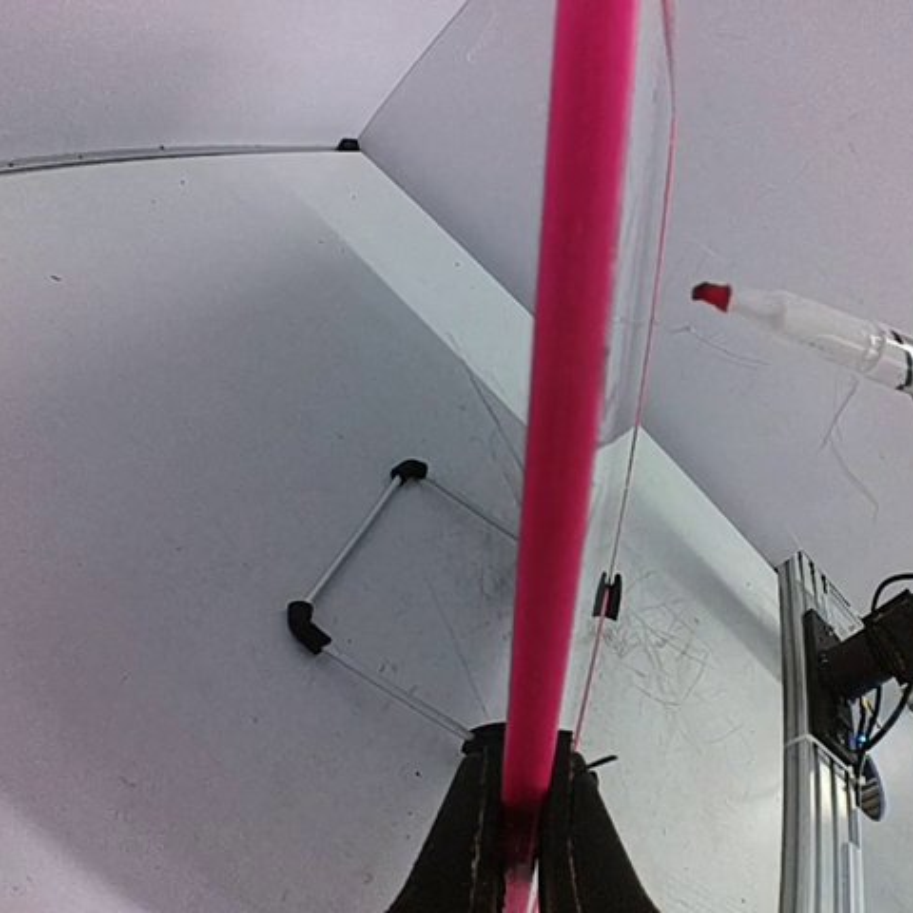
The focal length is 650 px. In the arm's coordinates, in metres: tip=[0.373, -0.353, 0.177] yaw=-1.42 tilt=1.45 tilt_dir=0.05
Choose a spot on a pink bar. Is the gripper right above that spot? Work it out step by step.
Pink bar: at (573, 381)
Going straight down, the gripper lands at: (221, 904)
Error right in the picture ≈ -0.042 m, ignoring height (the point only appears right of the landing spot because of the viewpoint)
Error up in the picture ≈ -0.005 m, ignoring height (the point only appears above the landing spot because of the viewpoint)
Picture right, in the arm's axes = (cos(yaw), sin(yaw)) = (cos(-1.42), sin(-1.42)) = (0.150, -0.989)
Picture up, in the arm's axes = (-sin(yaw), cos(yaw)) = (0.989, 0.150)
Move = error right * picture right + error up * picture up = -0.042 * (0.150, -0.989) + (-0.005) * (0.989, 0.150) = (-0.011, 0.041) m
Goal = tip + move = (0.373, -0.353) + (-0.011, 0.041) = (0.362, -0.312) m
Length of the move = sqrt((-0.011)^2 + 0.041^2) = 0.042 m
Lined up (within 0.02 m)? 0.042 >= 0.02, so no
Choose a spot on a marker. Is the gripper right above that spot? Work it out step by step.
Marker: at (811, 333)
Going straight down, the gripper lands at: (221, 904)
Error right in the picture ≈ -0.002 m
Error up in the picture ≈ 0.038 m
Picture right, in the arm's axes = (cos(yaw), sin(yaw)) = (cos(-1.42), sin(-1.42)) = (0.150, -0.989)
Picture up, in the arm's axes = (-sin(yaw), cos(yaw)) = (0.989, 0.150)
Move = error right * picture right + error up * picture up = -0.002 * (0.150, -0.989) + 0.038 * (0.989, 0.150) = (0.037, 0.008) m
Goal = tip + move = (0.373, -0.353) + (0.037, 0.008) = (0.410, -0.345) m
Length of the move = sqrt(0.037^2 + 0.008^2) = 0.038 m
Lined up (within 0.02 m)? 0.038 >= 0.02, so no
